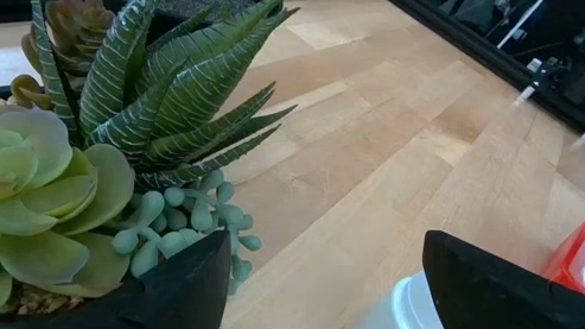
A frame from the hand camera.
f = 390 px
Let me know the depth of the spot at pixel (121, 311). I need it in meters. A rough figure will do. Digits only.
0.06
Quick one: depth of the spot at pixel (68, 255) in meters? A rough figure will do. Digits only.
0.10
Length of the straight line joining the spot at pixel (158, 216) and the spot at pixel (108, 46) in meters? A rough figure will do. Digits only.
0.06
